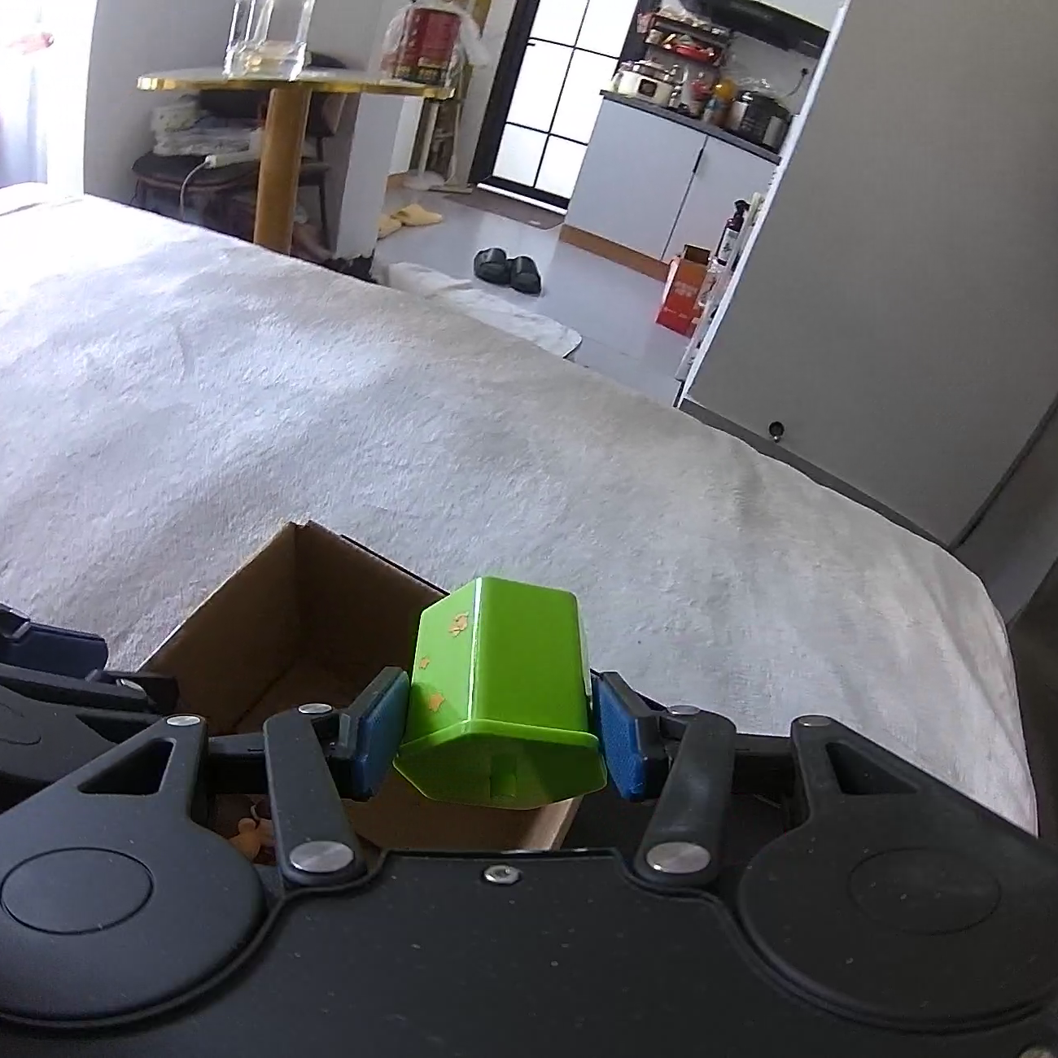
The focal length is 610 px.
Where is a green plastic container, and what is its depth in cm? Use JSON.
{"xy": [502, 652], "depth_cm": 13.0}
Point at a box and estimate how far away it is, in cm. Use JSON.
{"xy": [323, 603], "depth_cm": 26.3}
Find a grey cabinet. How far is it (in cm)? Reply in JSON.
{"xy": [893, 286], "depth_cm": 109.7}
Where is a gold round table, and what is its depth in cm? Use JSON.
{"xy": [282, 86], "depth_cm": 60.3}
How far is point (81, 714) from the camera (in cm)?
10.1
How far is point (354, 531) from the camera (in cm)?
38.6
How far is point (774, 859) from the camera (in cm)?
5.3
